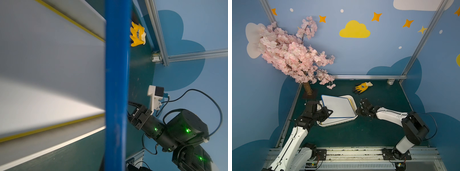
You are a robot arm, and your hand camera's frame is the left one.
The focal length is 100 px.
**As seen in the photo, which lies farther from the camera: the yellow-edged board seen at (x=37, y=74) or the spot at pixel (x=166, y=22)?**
The spot at pixel (x=166, y=22).

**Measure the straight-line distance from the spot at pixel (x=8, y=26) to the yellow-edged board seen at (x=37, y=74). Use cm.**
7.7 centimetres.

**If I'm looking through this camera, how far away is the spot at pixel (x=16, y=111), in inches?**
6.5 inches.

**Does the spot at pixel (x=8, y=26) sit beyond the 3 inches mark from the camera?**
Yes.

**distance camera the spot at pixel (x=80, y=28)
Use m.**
0.255 metres.

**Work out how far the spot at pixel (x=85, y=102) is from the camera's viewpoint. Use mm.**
279 millimetres.

